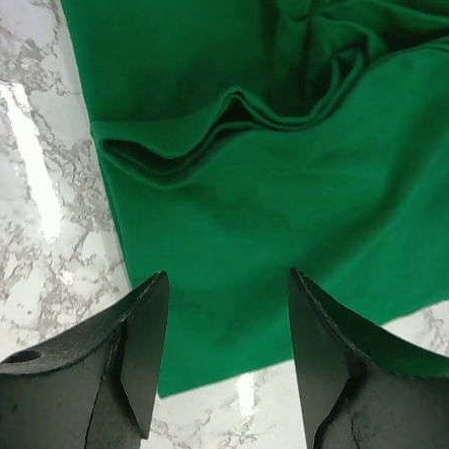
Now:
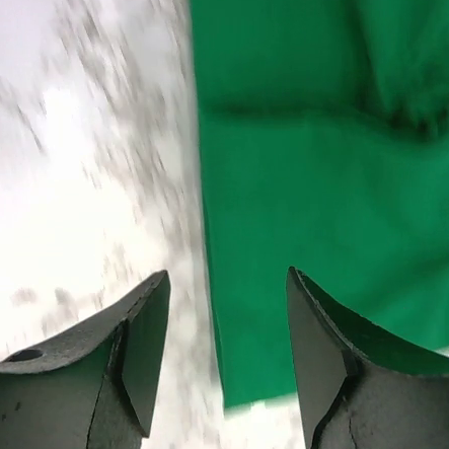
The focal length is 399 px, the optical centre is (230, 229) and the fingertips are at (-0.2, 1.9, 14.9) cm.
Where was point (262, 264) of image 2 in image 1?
[185, 245]
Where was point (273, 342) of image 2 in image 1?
[208, 327]
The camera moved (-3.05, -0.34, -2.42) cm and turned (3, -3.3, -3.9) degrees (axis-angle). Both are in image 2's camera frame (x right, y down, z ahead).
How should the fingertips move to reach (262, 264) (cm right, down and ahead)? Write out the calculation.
Same point in image 1: (185, 245)
Lens distortion: small
Corrected for the turn = (185, 245) rotated by (-3, 3.3, 3.9) degrees = (206, 264)
Disparity in x = 206 - 262 = -56 px
Pixels from centre = 206 - 230 = -24 px
Depth = (focal length × move right - pixels from centre × move ahead) / disparity = (399 × (-3.05) - (-24) × (-2.42)) / (-56) = (-1216.95 - 58.08) / (-56) = -1275.03 / (-56) = 22.8 cm
Right of the camera = (x - centre x) × depth / focal length = (262 - 230) × 22.8 / 399 = 1.8 cm
Down from the camera = (y - centre y) × depth / focal length = (264 - 229) × 22.8 / 399 = 2.0 cm
From the fingertips = (right, down, depth) - fingertips = (1.8, 2.0, 22.8) - (-0.2, 1.9, 14.9) = (2.0, 0.1, 7.9) cm
Between the fingers? no
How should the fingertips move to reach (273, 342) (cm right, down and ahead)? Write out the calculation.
Same point in image 1: (208, 327)
Lens distortion: small
Corrected for the turn = (208, 327) rotated by (-3, 3.3, 3.9) degrees = (223, 348)
Disparity in x = 223 - 273 = -50 px
Pixels from centre = 223 - 230 = -7 px
Depth = (focal length × move right - pixels from centre × move ahead) / disparity = (399 × (-3.05) - (-7) × (-2.42)) / (-50) = (-1216.95 - 16.94) / (-50) = -1233.89 / (-50) = 24.7 cm
Right of the camera = (x - centre x) × depth / focal length = (273 - 230) × 24.7 / 399 = 2.7 cm
Down from the camera = (y - centre y) × depth / focal length = (342 - 229) × 24.7 / 399 = 7.0 cm
From the fingertips = (right, down, depth) - fingertips = (2.7, 7.0, 24.7) - (-0.2, 1.9, 14.9) = (2.9, 5.1, 9.8) cm
Between the fingers? no
